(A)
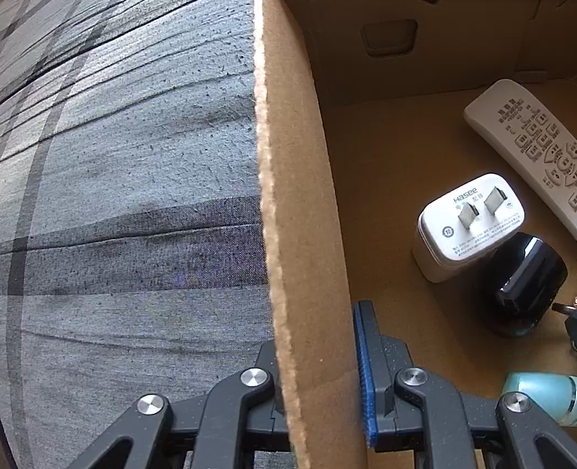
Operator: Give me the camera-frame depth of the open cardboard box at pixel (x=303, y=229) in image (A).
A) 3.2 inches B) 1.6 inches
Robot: A) 3.2 inches
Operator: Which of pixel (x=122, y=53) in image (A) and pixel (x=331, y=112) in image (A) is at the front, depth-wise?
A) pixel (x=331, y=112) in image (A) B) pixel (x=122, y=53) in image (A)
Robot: A) pixel (x=331, y=112) in image (A)
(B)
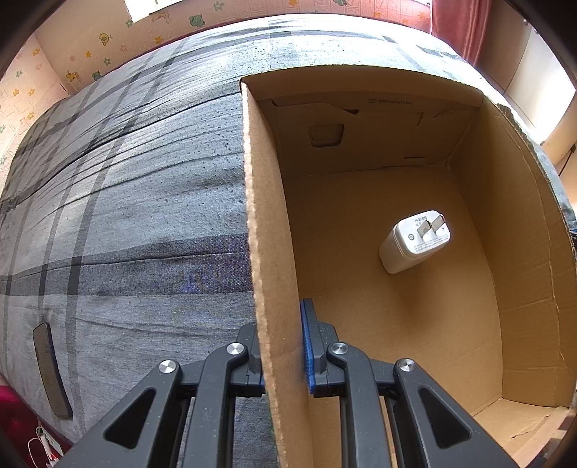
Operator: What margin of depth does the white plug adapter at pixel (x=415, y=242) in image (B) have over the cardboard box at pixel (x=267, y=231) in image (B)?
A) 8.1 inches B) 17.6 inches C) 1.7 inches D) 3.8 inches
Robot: C) 1.7 inches
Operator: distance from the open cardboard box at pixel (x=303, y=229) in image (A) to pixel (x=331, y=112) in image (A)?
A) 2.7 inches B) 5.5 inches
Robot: B) 5.5 inches
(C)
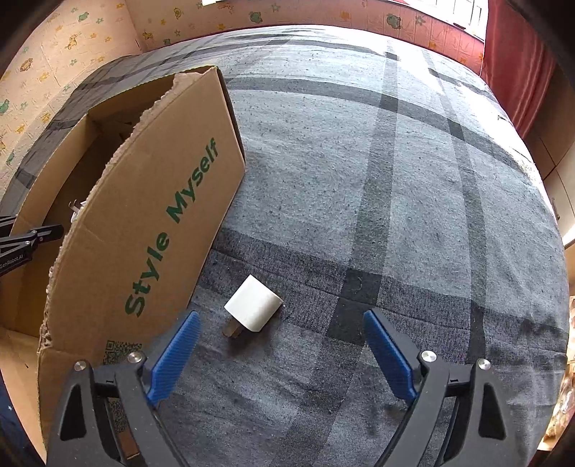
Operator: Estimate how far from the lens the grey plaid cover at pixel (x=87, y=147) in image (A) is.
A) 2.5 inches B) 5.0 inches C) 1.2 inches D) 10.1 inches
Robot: D) 10.1 inches
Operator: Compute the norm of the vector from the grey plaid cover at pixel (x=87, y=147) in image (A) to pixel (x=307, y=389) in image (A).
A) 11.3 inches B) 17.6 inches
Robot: A) 11.3 inches
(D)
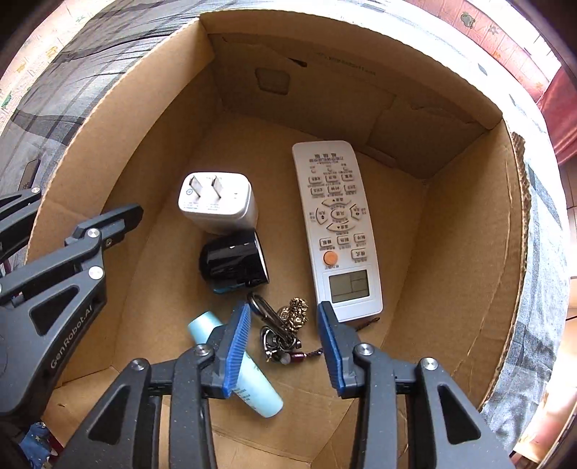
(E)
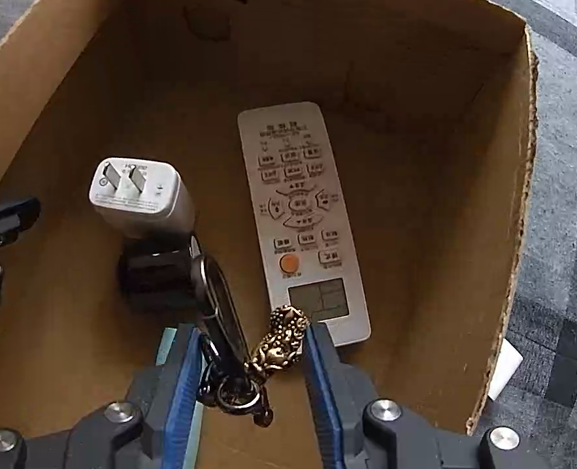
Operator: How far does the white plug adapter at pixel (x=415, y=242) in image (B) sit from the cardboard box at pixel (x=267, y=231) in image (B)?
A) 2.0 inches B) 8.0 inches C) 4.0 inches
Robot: C) 4.0 inches
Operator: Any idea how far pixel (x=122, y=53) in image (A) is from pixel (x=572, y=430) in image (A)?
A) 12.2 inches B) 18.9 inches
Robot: B) 18.9 inches
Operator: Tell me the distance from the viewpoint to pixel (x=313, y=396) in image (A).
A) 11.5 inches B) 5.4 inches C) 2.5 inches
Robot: C) 2.5 inches
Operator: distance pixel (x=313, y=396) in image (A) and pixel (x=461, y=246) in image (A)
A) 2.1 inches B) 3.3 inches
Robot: B) 3.3 inches
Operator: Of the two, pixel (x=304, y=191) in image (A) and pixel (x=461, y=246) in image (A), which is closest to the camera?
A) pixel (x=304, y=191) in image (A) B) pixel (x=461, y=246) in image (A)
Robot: A) pixel (x=304, y=191) in image (A)
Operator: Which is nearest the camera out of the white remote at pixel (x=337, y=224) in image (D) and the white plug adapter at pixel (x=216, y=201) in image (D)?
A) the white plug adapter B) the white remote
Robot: A) the white plug adapter
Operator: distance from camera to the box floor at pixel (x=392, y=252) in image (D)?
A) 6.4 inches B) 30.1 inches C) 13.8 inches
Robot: A) 6.4 inches
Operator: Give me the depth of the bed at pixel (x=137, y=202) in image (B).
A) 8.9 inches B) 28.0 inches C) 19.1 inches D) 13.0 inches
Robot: A) 8.9 inches
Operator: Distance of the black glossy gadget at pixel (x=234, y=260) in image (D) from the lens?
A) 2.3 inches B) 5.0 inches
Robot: B) 5.0 inches
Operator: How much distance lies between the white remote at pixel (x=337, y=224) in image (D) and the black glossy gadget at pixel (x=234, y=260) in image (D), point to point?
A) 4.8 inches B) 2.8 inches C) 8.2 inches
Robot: B) 2.8 inches
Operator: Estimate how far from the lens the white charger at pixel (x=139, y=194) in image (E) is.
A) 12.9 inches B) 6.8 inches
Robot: B) 6.8 inches
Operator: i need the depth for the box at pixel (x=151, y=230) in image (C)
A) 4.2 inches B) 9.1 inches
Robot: A) 4.2 inches
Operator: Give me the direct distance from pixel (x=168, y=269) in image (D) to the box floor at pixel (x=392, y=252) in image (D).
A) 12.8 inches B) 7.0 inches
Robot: B) 7.0 inches
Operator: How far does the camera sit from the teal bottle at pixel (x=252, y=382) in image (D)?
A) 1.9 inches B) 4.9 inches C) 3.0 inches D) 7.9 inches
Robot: B) 4.9 inches
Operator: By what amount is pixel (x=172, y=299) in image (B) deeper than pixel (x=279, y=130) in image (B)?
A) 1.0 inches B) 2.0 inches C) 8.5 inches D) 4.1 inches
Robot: A) 1.0 inches
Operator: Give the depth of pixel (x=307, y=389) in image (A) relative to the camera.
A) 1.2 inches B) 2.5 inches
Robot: B) 2.5 inches
